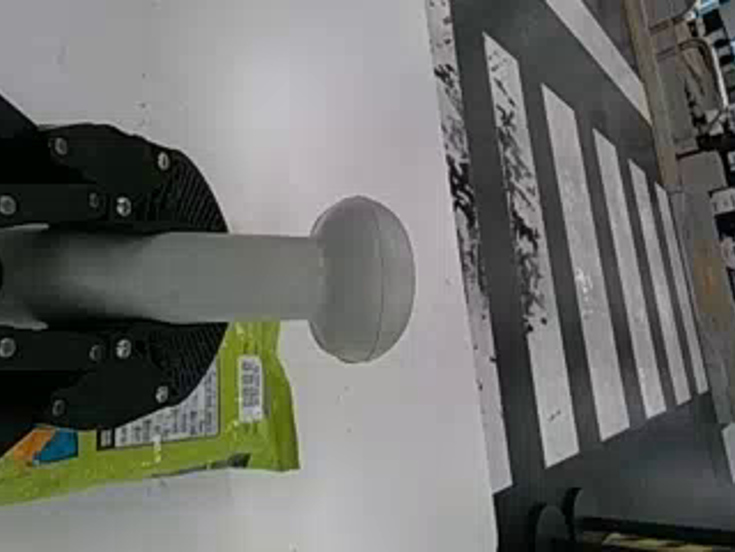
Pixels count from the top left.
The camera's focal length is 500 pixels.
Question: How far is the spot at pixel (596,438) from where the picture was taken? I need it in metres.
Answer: The spot at pixel (596,438) sits about 2.727 m away.

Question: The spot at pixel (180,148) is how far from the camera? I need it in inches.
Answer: It's about 14.6 in away.

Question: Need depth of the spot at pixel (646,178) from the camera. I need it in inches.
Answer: Depth: 196.4 in.

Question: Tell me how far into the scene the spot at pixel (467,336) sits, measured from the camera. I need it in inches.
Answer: Roughly 23.3 in.

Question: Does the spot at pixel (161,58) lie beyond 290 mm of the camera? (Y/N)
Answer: Y.

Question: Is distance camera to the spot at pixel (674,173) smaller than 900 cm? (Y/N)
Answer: Y.

